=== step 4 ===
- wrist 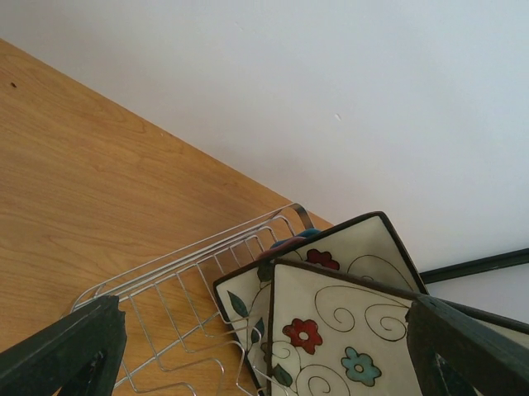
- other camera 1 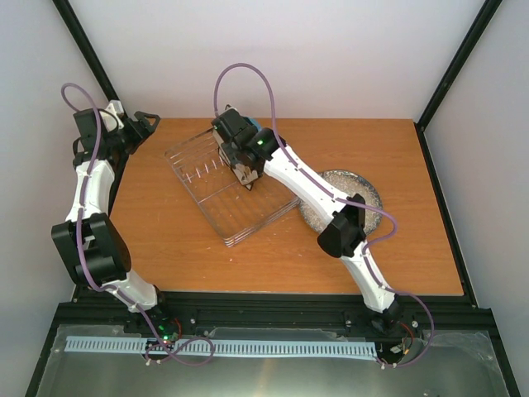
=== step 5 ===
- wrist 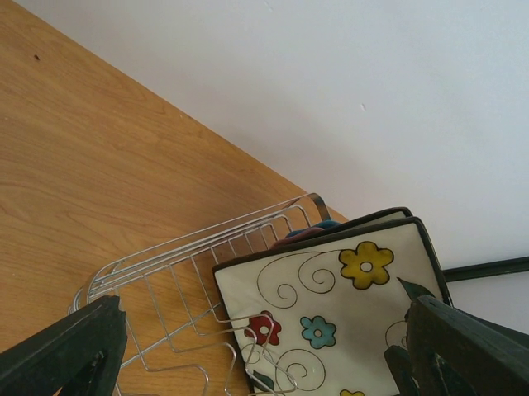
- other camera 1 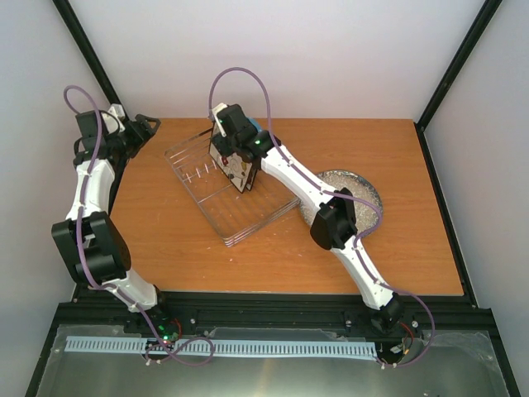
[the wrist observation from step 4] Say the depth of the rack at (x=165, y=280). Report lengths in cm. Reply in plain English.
It's 37 cm away.
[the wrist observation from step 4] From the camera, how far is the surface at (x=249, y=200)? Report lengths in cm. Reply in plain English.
It's 53 cm away.
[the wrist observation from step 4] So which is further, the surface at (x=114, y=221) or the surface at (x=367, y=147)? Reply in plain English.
My answer is the surface at (x=367, y=147).
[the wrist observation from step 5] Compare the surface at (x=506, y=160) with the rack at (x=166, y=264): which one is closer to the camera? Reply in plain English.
It's the rack at (x=166, y=264).
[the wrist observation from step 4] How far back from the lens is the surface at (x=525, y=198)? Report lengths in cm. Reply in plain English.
61 cm or so.
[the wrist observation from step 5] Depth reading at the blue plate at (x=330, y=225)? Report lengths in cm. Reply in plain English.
The depth is 37 cm.
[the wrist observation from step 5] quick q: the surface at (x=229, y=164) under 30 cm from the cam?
No.
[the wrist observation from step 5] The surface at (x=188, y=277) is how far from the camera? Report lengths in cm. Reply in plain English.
The depth is 37 cm.
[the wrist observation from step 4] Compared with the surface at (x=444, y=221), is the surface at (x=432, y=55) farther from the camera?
No.
